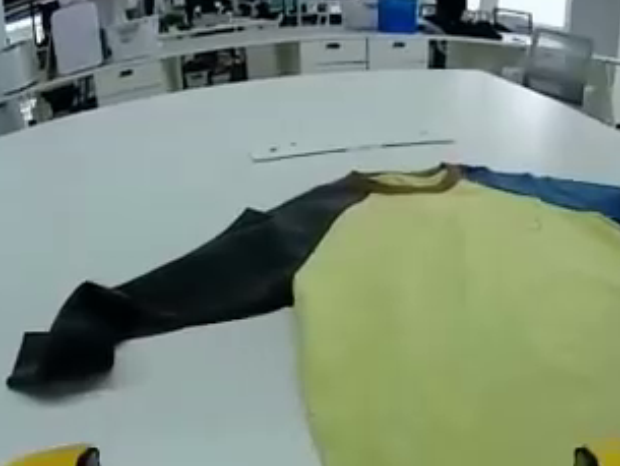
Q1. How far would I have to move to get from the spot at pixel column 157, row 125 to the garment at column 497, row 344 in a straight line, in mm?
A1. approx 720mm

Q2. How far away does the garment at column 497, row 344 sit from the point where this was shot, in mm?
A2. Its depth is about 259mm.

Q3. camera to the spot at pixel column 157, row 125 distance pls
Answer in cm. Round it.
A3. It's roughly 77cm from the lens.

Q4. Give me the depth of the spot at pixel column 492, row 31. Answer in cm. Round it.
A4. About 260cm from the camera.

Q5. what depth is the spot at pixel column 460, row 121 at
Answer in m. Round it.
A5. Roughly 0.71m from the viewpoint.

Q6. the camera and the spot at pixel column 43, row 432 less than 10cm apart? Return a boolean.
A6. false

